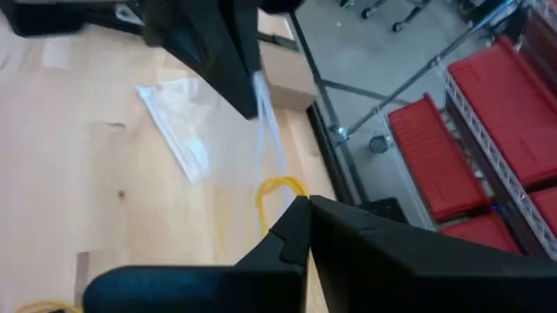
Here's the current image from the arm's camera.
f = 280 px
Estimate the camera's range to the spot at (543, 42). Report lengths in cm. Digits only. 96.2
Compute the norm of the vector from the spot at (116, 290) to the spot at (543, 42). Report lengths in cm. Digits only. 137.2
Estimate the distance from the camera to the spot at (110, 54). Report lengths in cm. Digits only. 39.4
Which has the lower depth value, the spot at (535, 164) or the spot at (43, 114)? spot at (43, 114)
